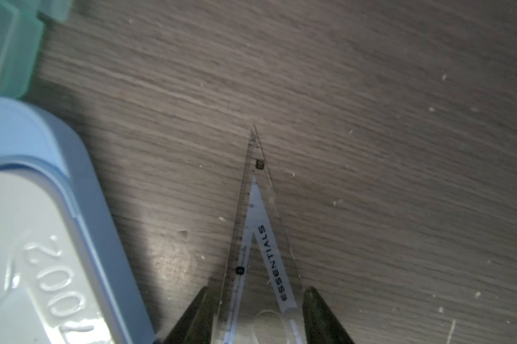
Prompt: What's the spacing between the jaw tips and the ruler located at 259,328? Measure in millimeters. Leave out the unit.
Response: 21

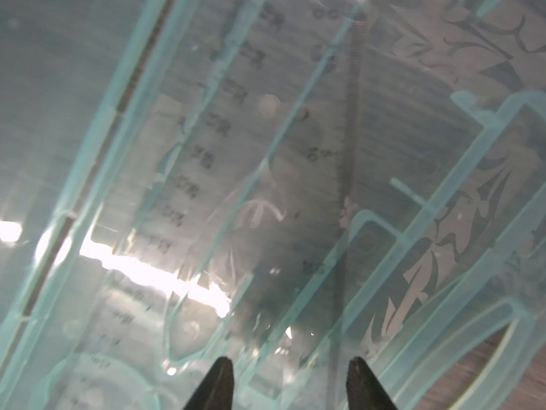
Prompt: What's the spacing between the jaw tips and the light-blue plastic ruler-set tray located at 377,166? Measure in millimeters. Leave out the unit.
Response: 69

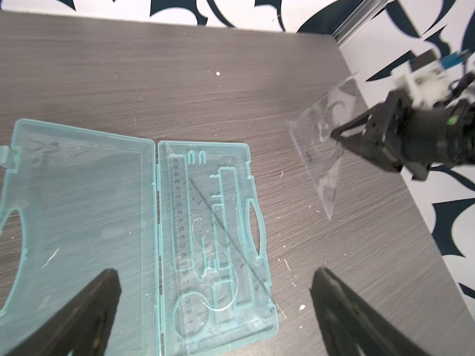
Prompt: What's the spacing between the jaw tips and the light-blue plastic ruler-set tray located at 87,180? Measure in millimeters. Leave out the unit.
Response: 243

